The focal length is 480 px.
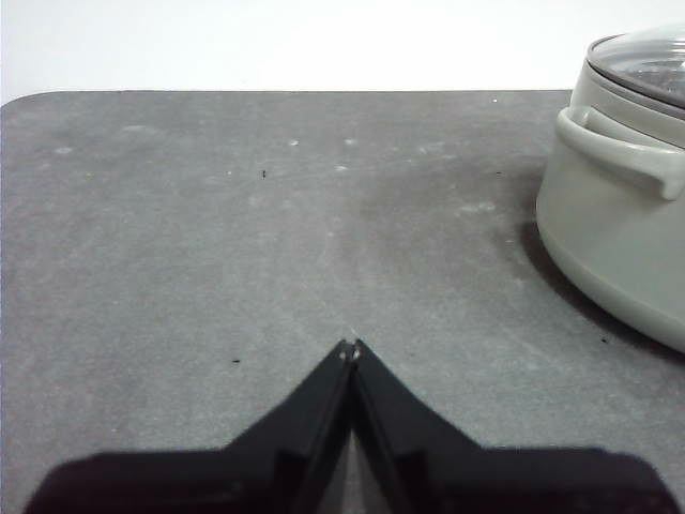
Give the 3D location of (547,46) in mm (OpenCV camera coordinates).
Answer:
(290, -310, 718)

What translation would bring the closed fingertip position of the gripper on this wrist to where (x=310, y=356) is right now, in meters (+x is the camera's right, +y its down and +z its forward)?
(-0.022, 0.029, 0.145)

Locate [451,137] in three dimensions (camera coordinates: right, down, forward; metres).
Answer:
(0.117, -0.140, 0.566)

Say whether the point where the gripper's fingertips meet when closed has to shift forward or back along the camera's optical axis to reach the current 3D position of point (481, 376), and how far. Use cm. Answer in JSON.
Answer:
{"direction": "forward", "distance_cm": 13.6}

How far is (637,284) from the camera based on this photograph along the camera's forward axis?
0.264 m

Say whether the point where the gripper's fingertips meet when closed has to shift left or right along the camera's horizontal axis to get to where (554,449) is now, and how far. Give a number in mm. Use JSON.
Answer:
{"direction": "right", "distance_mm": 24}

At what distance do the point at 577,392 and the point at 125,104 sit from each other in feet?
2.055

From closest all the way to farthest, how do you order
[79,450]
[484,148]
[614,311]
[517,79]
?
[79,450], [614,311], [484,148], [517,79]

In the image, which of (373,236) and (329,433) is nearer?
(329,433)

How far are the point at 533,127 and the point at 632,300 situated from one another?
377mm

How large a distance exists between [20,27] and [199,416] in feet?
2.171

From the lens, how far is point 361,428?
10.6cm

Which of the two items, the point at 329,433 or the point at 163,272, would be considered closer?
the point at 329,433

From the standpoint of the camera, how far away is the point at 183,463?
0.056 metres

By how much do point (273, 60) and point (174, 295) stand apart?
48.3cm

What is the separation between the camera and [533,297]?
32.7cm

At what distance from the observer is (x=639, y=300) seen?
267mm

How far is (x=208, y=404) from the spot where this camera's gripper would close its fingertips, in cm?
14.5

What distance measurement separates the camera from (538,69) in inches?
28.99

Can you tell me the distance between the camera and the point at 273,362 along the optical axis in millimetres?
273

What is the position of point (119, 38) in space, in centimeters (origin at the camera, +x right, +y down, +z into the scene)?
(-31.3, -29.7, 66.1)

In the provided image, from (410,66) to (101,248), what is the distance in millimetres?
525

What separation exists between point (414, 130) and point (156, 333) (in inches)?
15.91

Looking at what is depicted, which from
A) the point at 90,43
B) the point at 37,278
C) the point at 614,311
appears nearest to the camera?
the point at 614,311

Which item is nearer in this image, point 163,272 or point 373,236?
point 163,272

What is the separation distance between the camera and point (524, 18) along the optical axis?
693mm

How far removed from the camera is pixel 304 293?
0.323m
